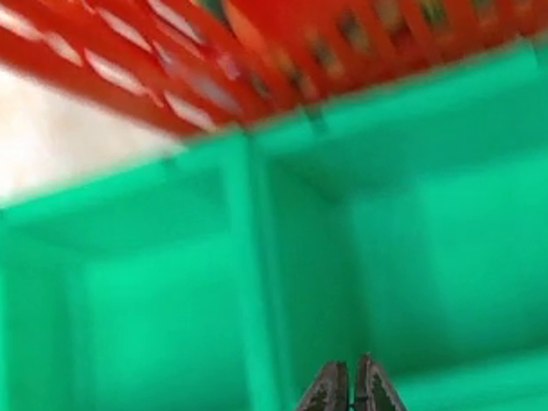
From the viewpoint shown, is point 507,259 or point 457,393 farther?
point 507,259

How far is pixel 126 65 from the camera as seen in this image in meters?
0.253

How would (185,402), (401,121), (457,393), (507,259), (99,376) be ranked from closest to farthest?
(457,393)
(401,121)
(507,259)
(185,402)
(99,376)

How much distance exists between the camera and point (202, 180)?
0.990 ft

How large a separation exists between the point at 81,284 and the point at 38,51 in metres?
0.187

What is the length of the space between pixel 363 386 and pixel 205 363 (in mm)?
242

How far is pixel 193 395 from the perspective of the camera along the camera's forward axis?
35.2 centimetres

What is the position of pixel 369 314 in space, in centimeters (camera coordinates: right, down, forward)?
(4.5, 5.2, 32.9)

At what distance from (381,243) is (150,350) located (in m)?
0.133

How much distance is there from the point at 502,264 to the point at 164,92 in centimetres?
16.3

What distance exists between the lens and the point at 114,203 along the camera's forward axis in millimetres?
317

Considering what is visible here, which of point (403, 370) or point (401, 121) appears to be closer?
point (401, 121)

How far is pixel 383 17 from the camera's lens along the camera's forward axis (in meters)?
0.263

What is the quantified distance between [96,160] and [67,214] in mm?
104

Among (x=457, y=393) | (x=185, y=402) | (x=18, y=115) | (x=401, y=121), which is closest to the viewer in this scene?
(x=457, y=393)

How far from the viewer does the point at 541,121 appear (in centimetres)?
28.5

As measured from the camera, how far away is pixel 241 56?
264mm

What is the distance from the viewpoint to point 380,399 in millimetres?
112

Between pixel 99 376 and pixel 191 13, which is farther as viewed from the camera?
pixel 99 376

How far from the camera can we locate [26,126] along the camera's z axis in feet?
1.481

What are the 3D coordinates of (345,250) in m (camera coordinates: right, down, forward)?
(0.035, 0.022, 0.342)

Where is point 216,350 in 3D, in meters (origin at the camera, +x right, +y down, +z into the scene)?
(-0.028, 0.073, 0.353)

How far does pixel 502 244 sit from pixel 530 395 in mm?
106
